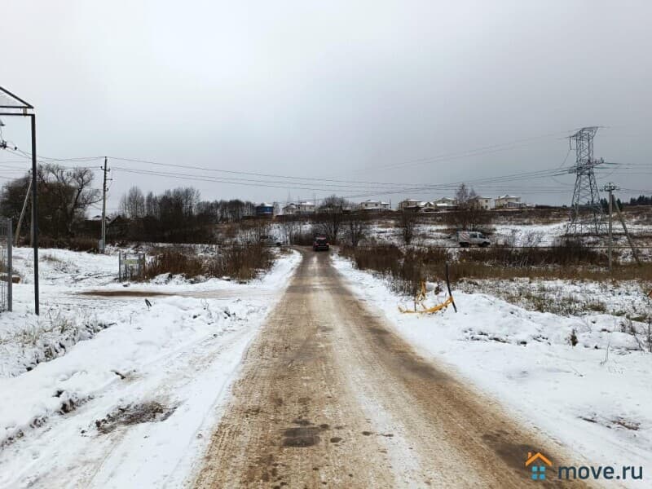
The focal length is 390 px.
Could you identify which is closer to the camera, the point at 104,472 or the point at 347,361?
the point at 104,472

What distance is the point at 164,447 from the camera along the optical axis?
3525mm

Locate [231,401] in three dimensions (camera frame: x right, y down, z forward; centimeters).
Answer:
(-112, 186, 466)

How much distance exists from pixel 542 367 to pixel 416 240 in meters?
50.2

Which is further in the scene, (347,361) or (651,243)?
(651,243)

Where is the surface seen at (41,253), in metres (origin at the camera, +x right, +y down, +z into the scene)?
(-20.83, 0.69, 28.67)

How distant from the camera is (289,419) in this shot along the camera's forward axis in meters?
4.14

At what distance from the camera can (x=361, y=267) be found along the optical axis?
24.6 m

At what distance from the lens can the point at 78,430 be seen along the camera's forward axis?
3.89 m

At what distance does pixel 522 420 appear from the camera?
13.5 feet

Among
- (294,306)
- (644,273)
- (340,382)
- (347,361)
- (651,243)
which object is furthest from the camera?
(651,243)

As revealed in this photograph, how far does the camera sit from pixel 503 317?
8398 millimetres

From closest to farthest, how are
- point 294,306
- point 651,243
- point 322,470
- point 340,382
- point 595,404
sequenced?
point 322,470
point 595,404
point 340,382
point 294,306
point 651,243

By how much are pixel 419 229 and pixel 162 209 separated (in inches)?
1637

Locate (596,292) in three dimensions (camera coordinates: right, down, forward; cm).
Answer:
(1003, 177, 1452)

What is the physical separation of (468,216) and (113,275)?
51707 mm

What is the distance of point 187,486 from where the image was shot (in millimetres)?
2926

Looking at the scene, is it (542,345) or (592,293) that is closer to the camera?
(542,345)

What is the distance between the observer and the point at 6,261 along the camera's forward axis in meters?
9.01

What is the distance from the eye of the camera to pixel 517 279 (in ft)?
59.2

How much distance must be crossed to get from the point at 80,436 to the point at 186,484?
1.55m

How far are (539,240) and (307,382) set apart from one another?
4789 cm

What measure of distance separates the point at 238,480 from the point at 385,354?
14.2ft
